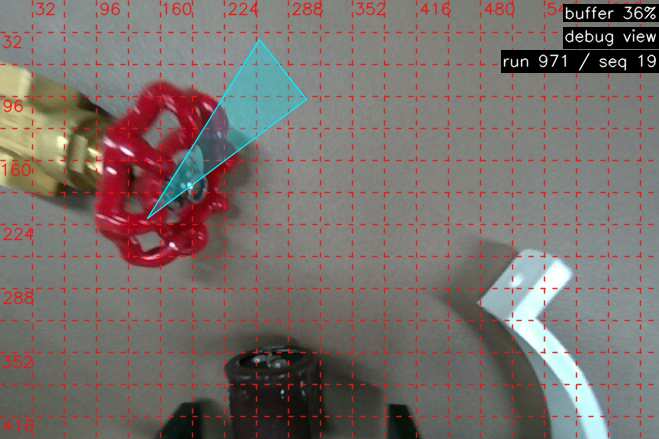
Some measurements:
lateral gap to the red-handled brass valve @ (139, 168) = left 0.033m
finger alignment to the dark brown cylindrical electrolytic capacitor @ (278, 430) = left 0.002m; up 0.018m
